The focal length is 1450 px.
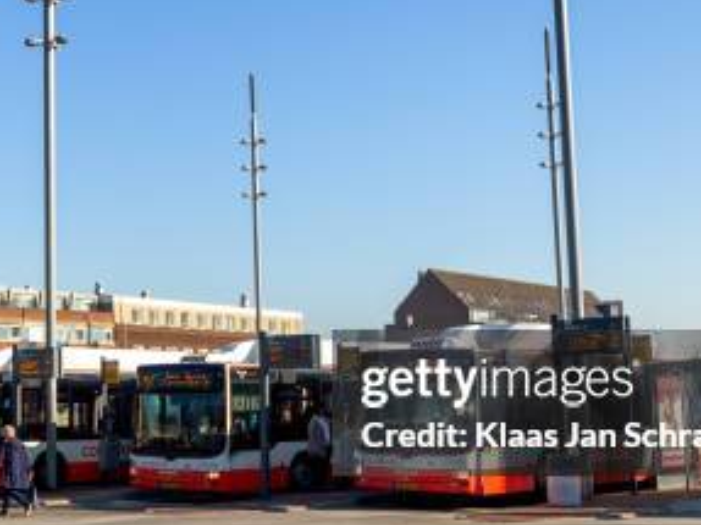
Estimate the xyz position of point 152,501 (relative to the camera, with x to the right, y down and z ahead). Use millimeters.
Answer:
(-3929, 4767, 28599)

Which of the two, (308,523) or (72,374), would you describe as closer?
(308,523)

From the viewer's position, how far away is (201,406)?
29058mm

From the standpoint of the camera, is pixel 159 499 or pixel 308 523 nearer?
pixel 308 523

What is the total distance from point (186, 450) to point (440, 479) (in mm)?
5785

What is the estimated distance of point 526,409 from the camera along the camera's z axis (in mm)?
26305

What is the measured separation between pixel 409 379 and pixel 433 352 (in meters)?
0.65

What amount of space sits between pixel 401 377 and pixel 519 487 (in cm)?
283

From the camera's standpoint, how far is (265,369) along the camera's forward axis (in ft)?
95.4

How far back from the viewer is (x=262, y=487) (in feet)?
96.0

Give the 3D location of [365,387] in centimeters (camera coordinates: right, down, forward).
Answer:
(26, 231, 2699)

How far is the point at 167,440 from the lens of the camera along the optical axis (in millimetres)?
29152

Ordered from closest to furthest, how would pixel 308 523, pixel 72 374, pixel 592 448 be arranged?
pixel 308 523
pixel 592 448
pixel 72 374

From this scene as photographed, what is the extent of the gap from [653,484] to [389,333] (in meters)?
6.08

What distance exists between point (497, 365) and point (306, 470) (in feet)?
21.1

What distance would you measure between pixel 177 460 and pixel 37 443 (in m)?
4.55

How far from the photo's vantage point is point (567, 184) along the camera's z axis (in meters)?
27.0

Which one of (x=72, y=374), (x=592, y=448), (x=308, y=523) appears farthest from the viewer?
(x=72, y=374)

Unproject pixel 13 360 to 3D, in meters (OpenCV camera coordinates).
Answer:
(-7.38, 2.16, 31.20)

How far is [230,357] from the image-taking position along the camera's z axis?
30.7 meters

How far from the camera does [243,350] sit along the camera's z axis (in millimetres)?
31561

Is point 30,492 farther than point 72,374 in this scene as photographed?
No

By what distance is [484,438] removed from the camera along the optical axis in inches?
1015
